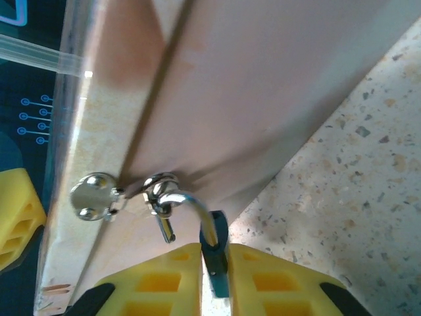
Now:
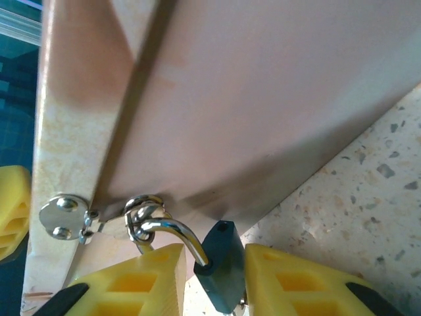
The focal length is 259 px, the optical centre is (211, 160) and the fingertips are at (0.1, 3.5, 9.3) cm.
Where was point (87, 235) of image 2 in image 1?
[113, 212]
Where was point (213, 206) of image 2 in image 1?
[220, 181]
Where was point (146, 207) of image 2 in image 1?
[165, 183]
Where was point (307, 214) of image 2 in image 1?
[301, 180]
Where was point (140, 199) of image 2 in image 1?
[158, 177]
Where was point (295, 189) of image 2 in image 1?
[288, 160]
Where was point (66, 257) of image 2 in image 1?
[88, 241]
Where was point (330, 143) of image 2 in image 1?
[315, 116]
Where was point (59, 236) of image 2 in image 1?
[86, 217]
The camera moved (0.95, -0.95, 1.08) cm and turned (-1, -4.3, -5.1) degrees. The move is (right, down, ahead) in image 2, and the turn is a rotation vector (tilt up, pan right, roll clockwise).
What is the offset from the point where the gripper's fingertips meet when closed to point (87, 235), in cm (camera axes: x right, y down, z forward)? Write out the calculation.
Match in image 1: (113, 212)
Lens distortion: small
Corrected for the turn = (113, 212) rotated by (1, 4.3, 5.1) degrees = (131, 198)
Shift in x = 131 - 87 = 44 px
Pixels from centre = 131 - 211 = -80 px
Depth = (focal length * move right - pixels from centre * move ahead) / shift = (259 * 0.95 - (-80) * 1.08) / 44 = (246.05 - (-86.4)) / 44 = 332.45 / 44 = 7.6 cm
Right of the camera = (x - centre x) * depth / focal length = (87 - 211) * 7.6 / 259 = -3.6 cm
Down from the camera = (y - centre y) * depth / focal length = (235 - 160) * 7.6 / 259 = 2.2 cm
Offset = (right, down, depth) - fingertips = (-3.6, 2.2, 7.6) - (0.1, 3.5, 9.3) = (-3.7, -1.3, -1.7) cm
Would closing now pinch that exact spot? no
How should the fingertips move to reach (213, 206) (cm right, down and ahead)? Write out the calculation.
Match in image 1: (220, 181)
Lens distortion: small
Corrected for the turn = (220, 181) rotated by (1, 4.3, 5.1) degrees = (238, 178)
Shift in y = 178 - 206 = -28 px
Pixels from centre = 178 - 160 = 18 px
Depth = (focal length * move down - pixels from centre * move ahead) / shift = (259 * (-0.95) - 18 * 1.08) / (-28) = (-246.05 - 19.44) / (-28) = -265.49 / (-28) = 9.5 cm
Right of the camera = (x - centre x) * depth / focal length = (213 - 211) * 9.5 / 259 = 0.1 cm
Down from the camera = (y - centre y) * depth / focal length = (206 - 160) * 9.5 / 259 = 1.7 cm
Offset = (right, down, depth) - fingertips = (0.1, 1.7, 9.5) - (0.1, 3.5, 9.3) = (0.0, -1.8, 0.2) cm
Would closing now pinch that exact spot? maybe
